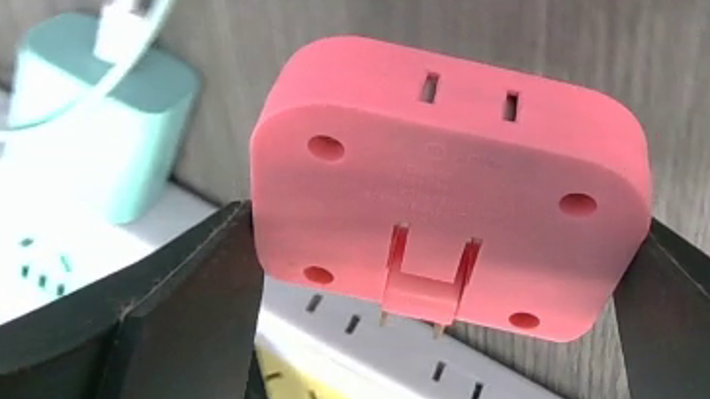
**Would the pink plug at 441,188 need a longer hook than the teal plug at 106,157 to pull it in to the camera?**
no

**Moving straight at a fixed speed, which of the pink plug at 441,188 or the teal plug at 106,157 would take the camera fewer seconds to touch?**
the pink plug

